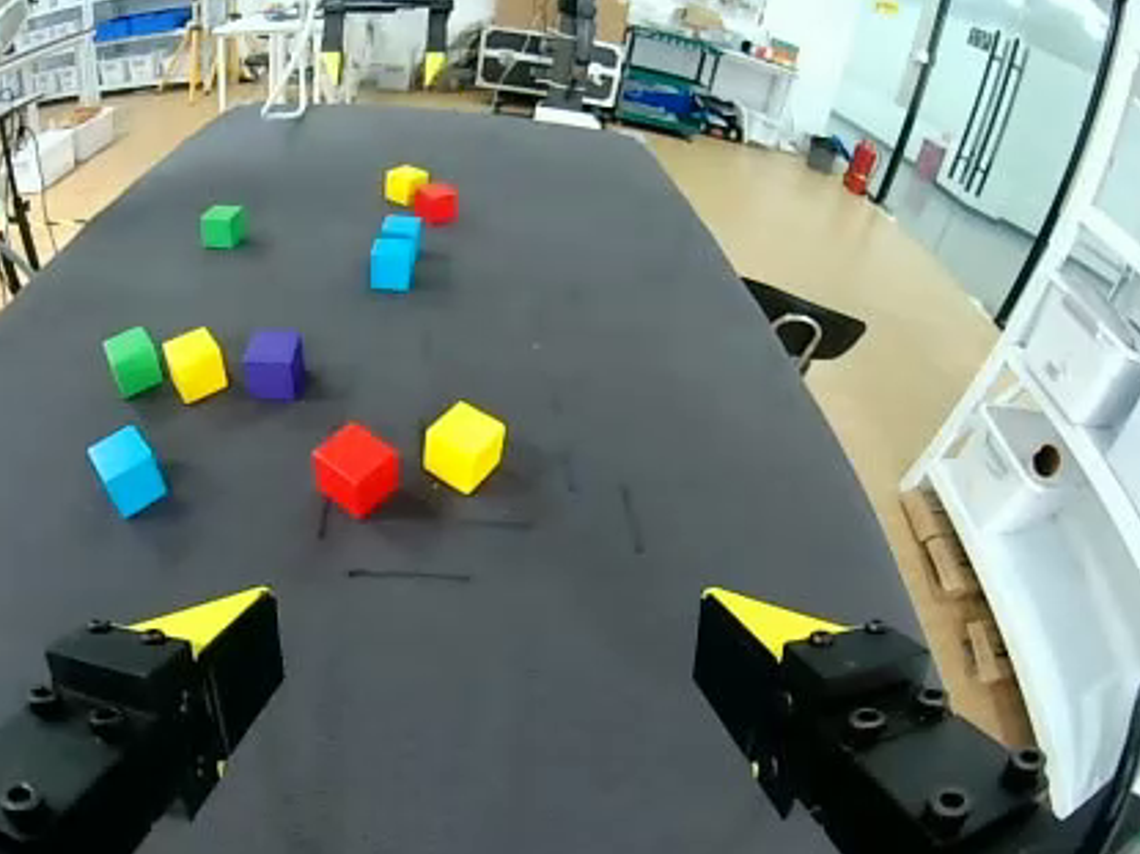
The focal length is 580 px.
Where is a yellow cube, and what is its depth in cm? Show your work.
Position in the image: (465, 443)
Edge pixels: (445, 481), (480, 412)
Size in the image = √((480 - 445)² + (481 - 412)²) = 77 px
Actual size ≈ 4.0 cm
Depth = focal length · actual size / size in the image = 580 · 4.0 / 77 = 30.1 cm
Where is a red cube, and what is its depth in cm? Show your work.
Position in the image: (355, 462)
Edge pixels: (326, 439), (387, 499)
Size in the image = √((387 - 326)² + (499 - 439)²) = 86 px
Actual size ≈ 4.3 cm
Depth = focal length · actual size / size in the image = 580 · 4.3 / 86 = 29.0 cm
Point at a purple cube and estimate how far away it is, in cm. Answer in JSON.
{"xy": [276, 374], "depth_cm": 32.1}
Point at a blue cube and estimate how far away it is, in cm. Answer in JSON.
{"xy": [122, 457], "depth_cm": 24.4}
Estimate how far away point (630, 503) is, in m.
0.314
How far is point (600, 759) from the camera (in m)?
0.206
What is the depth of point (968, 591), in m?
1.138
